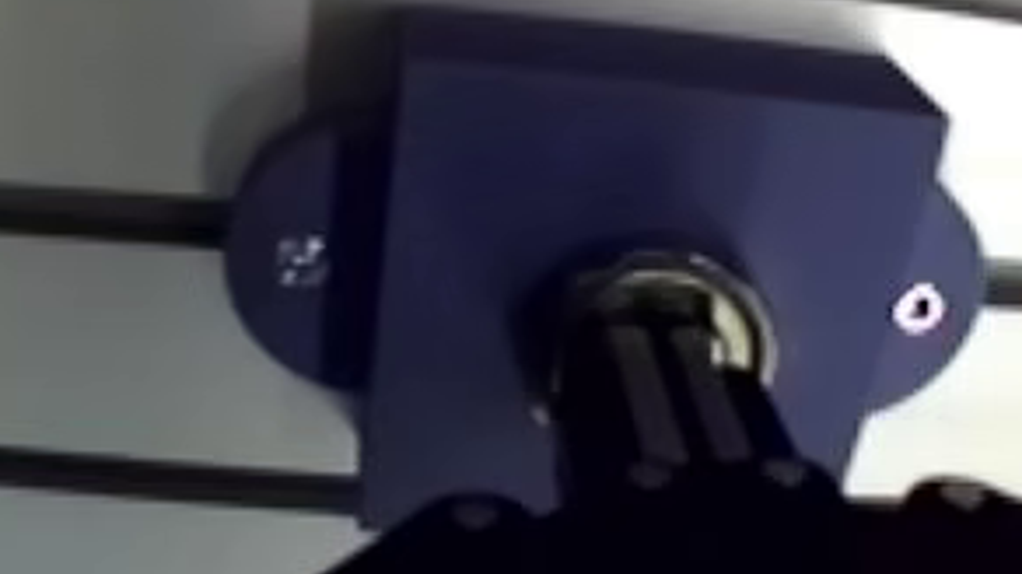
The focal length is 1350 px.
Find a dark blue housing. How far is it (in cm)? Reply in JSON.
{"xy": [463, 246], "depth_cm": 17.8}
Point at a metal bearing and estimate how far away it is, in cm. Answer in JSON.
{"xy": [722, 309], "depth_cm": 17.6}
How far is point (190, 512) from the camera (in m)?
0.23
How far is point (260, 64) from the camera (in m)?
0.19
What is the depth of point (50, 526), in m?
0.23
